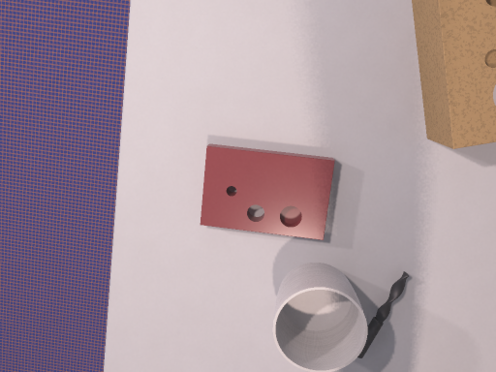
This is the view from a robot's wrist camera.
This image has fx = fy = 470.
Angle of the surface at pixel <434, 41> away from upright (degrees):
0
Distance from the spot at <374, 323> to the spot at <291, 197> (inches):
6.7
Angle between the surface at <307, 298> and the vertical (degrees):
90
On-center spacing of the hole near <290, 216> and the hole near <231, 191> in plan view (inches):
2.6
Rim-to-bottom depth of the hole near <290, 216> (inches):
0.5
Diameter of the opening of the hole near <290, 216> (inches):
0.9
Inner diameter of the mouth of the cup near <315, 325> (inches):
3.4
